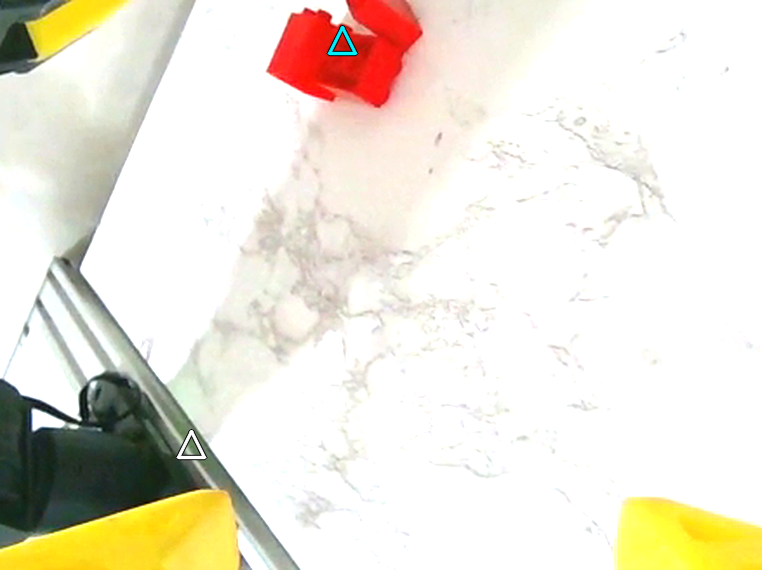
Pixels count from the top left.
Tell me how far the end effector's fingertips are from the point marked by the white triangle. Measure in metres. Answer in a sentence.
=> Distance from the claw tips to the point marked by the white triangle is estimated at 0.354 m.
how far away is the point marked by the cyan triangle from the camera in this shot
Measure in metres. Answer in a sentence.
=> The point marked by the cyan triangle lies at roughly 0.377 m from the camera.
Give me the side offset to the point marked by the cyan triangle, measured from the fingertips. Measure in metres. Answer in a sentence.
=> Taken left-right from the claw, the point marked by the cyan triangle is located 0.049 m left.
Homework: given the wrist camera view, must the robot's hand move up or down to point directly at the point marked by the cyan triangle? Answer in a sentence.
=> As shown by the wrist cam, the gripper reaches the point marked by the cyan triangle in aim by moving up.
